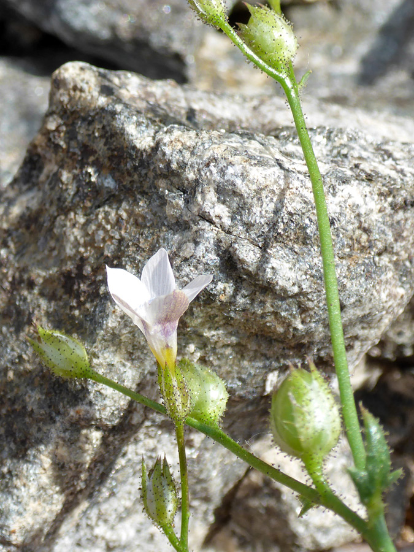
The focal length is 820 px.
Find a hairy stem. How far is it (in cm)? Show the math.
Location: (247, 457)
Opposite edges: (92, 374), (365, 524)
Size in the image = sqrt((365 - 92)**2 + (524 - 374)**2) = 311 px
Real size ~ 2.4 cm
Depth = focal length * real size / size in the image = 820 * 2.4 / 311 = 6.3 cm
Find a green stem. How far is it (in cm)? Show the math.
Location: (324, 241)
Opposite edges: (226, 21), (364, 465)
Size in the image = sqrt((364 - 226)**2 + (465 - 21)**2) = 465 px
Real size ~ 3.6 cm
Depth = focal length * real size / size in the image = 820 * 3.6 / 465 = 6.3 cm
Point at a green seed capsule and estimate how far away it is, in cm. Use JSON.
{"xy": [305, 416], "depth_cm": 5.9}
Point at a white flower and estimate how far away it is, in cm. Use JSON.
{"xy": [155, 303], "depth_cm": 6.2}
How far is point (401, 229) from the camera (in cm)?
7.4
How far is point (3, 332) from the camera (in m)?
0.077
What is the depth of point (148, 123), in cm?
7.5
